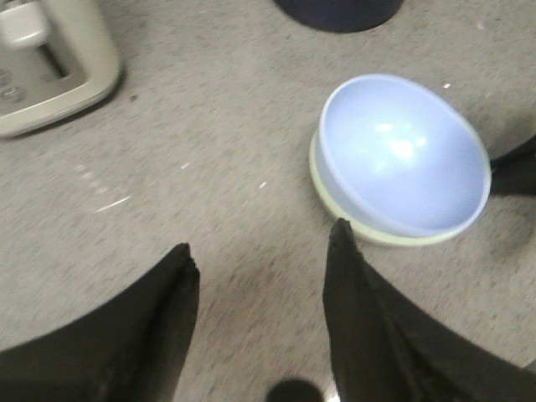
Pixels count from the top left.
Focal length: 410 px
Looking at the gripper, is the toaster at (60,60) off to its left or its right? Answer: left
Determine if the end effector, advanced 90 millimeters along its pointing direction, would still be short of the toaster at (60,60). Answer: Yes.
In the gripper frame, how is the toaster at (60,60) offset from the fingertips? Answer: 154 millimeters to the left; 49 millimeters up; 233 millimeters forward.
